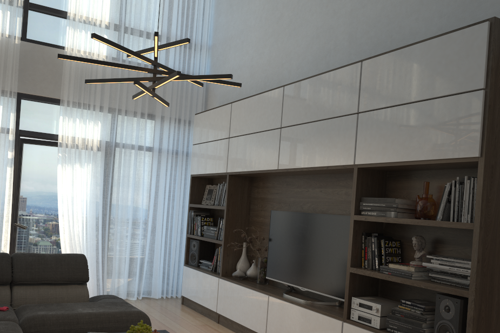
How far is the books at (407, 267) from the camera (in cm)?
330.7
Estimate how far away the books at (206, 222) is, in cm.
599.1
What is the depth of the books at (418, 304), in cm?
326.6
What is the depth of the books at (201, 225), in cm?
605.0
